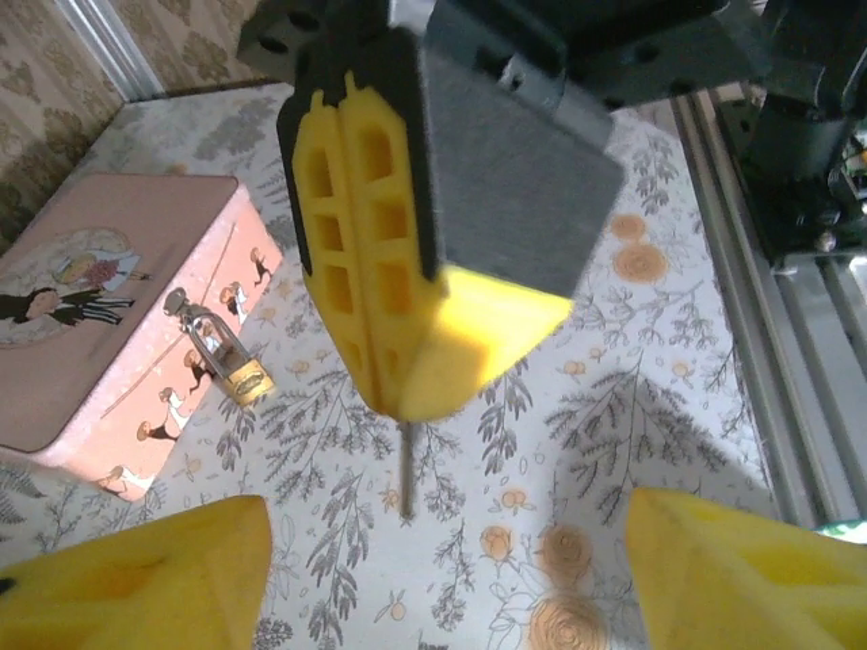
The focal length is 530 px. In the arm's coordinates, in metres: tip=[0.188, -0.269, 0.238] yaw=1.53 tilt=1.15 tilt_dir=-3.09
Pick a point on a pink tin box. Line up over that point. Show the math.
Pink tin box: at (95, 312)
Where the gripper would land: below the image
Offset right in the image ≈ -0.266 m
Offset up in the image ≈ 0.201 m
Image right, in the arm's axes = (cos(yaw), sin(yaw)) = (cos(1.53), sin(1.53)) = (0.041, 0.999)
Image up, in the arm's axes = (-sin(yaw), cos(yaw)) = (-0.999, 0.041)
Move = offset right · image right + offset up · image up = -0.266 · (0.041, 0.999) + 0.201 · (-0.999, 0.041) = (-0.212, -0.257) m
New position = tip + move = (0.188, -0.269) + (-0.212, -0.257) = (-0.024, -0.526) m
Length of the move = √((-0.212)² + (-0.257)²) = 0.333 m
Already lined up (within 0.02 m)? 0.333 ≥ 0.02, so no
